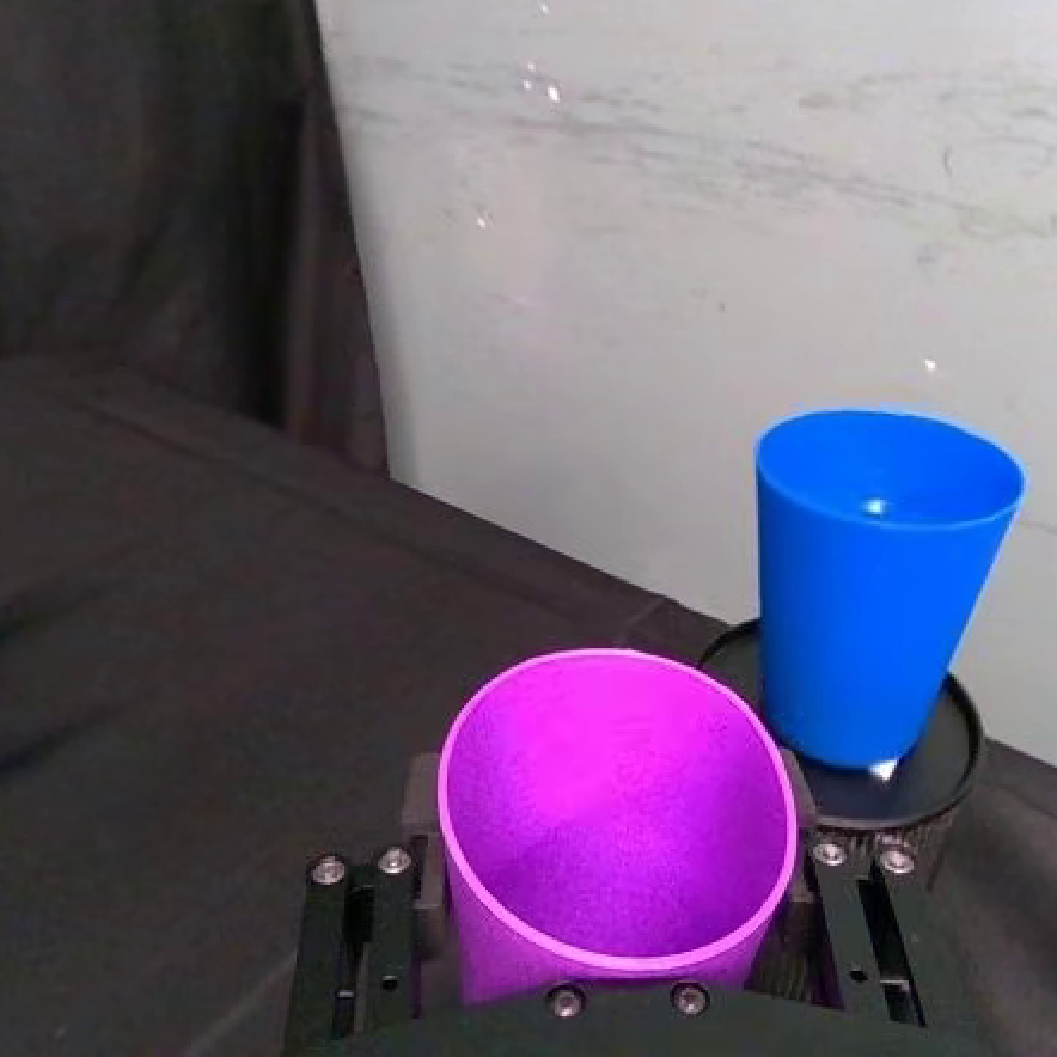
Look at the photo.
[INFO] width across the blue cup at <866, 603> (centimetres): 5.2
